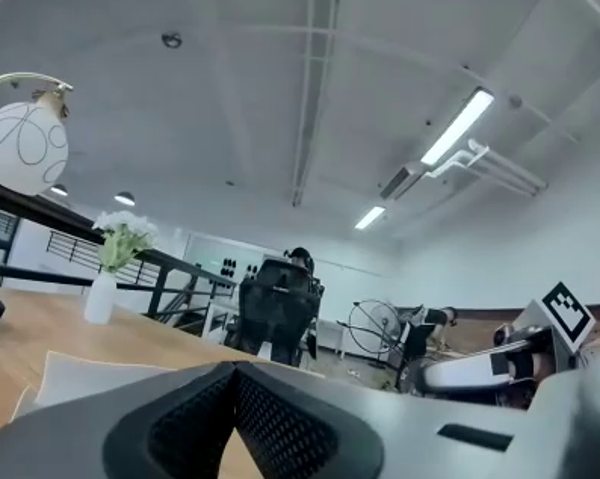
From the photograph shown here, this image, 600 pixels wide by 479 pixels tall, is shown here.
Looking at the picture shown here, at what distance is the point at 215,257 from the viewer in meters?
5.291

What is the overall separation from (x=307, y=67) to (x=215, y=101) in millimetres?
1386

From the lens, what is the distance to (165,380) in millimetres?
74

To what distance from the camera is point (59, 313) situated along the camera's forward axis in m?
0.300

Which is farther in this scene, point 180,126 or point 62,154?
point 180,126

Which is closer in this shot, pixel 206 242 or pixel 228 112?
pixel 228 112

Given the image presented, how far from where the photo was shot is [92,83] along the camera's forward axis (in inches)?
83.19

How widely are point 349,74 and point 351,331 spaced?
5014 millimetres

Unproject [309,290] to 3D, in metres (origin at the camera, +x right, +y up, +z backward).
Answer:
(0.065, -0.334, -1.489)

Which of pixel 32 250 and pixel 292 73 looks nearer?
pixel 292 73

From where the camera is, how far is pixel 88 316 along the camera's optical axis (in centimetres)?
34.1

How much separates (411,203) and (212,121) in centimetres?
381.2

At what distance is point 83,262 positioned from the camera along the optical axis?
4.218 metres

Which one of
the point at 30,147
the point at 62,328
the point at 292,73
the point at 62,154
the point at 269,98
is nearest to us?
the point at 30,147

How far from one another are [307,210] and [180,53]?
4354 mm

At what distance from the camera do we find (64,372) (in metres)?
0.129

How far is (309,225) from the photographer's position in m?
5.757

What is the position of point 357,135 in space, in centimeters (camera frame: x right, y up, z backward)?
(89.5, 152.5, -331.8)

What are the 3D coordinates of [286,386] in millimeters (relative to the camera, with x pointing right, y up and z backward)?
(-3, -56, -79)

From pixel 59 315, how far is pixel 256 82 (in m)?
3.147

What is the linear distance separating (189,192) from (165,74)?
3.200m

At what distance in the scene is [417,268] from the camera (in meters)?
5.367

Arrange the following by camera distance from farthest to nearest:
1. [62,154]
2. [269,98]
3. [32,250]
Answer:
[32,250] → [269,98] → [62,154]
